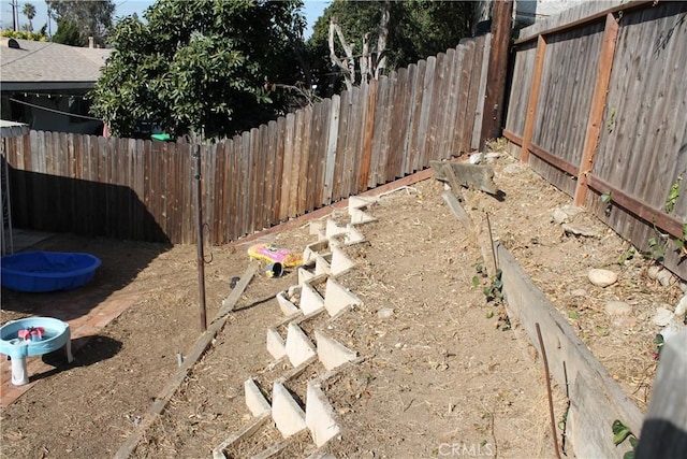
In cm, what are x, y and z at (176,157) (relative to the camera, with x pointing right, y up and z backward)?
(-267, 115, -892)

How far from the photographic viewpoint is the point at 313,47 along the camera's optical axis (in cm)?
1734

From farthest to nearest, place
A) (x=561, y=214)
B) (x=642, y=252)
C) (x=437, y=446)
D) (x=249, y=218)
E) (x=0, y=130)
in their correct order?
(x=249, y=218)
(x=0, y=130)
(x=561, y=214)
(x=642, y=252)
(x=437, y=446)

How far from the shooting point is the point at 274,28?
464 inches

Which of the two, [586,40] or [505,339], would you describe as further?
[586,40]

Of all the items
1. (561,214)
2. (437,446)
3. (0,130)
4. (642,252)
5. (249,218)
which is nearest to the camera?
(437,446)

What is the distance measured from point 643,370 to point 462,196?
3.76 meters

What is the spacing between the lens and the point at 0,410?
4.75 meters

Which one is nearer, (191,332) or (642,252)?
(642,252)

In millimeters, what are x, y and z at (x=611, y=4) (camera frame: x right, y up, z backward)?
(2061, 1727, -4285)

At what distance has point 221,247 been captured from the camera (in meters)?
8.88

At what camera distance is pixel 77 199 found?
9523mm

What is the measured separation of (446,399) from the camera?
3.30m

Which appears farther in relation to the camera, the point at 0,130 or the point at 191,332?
the point at 0,130

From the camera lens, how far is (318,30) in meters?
21.9

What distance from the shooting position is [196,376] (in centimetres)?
507

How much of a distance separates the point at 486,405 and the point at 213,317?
4.03 m

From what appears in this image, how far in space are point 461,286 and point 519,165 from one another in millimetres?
2581

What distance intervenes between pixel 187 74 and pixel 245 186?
9.65 ft

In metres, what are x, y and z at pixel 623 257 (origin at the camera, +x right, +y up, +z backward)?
(1.91, -0.19, -3.81)

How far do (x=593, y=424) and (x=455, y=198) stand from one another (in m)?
4.13

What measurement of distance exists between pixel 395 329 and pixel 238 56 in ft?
26.0

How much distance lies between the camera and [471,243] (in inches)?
204
